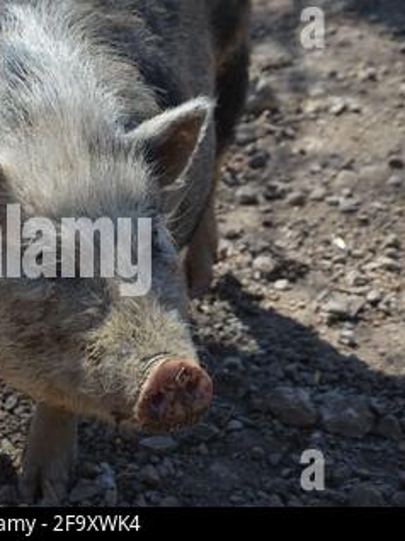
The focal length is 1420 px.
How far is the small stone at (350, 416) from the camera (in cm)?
502.0
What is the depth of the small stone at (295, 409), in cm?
501.6
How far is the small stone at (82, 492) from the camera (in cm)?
454.7
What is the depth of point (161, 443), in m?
4.79
